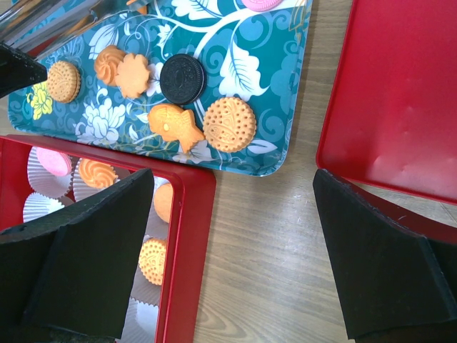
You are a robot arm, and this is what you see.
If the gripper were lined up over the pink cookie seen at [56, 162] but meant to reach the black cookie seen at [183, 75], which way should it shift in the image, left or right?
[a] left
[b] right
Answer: b
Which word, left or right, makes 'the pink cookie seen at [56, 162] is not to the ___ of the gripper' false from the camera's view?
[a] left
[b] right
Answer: a
